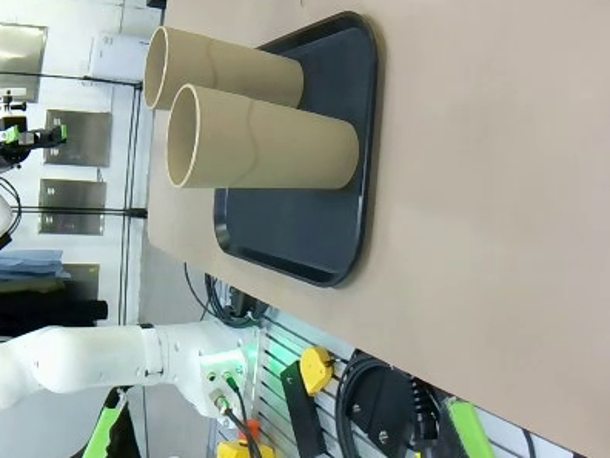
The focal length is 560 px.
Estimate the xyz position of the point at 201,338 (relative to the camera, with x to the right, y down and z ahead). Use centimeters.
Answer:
(-18.8, 19.8, 98.3)

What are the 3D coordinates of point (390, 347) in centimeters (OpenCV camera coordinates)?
(7.2, 9.9, 45.5)

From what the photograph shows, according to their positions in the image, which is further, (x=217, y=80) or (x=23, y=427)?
(x=23, y=427)

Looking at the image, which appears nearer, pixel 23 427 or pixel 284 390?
pixel 284 390

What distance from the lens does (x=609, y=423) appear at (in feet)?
0.913

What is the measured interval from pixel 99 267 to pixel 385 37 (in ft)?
13.088

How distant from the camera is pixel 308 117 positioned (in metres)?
0.485

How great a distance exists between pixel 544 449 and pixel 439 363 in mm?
170

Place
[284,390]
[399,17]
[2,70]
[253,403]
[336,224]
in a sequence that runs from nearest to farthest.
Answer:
[399,17] → [336,224] → [284,390] → [253,403] → [2,70]

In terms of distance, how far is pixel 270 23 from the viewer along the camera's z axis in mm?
673

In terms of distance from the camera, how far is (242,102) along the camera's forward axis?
1.463 ft

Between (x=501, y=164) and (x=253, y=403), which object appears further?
(x=253, y=403)

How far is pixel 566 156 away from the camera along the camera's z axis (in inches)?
12.59

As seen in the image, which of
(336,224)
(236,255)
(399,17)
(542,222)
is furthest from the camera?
(236,255)

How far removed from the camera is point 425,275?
0.426m

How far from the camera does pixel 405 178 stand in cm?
45.0

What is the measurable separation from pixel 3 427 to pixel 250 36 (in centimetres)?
429.7

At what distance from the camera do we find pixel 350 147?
49.8 centimetres

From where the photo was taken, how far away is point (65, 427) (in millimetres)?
4069

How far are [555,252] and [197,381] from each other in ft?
2.521

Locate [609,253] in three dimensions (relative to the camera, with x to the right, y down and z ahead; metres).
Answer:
(0.178, 0.012, 0.291)

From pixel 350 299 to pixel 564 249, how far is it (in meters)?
0.230

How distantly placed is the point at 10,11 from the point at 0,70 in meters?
0.467
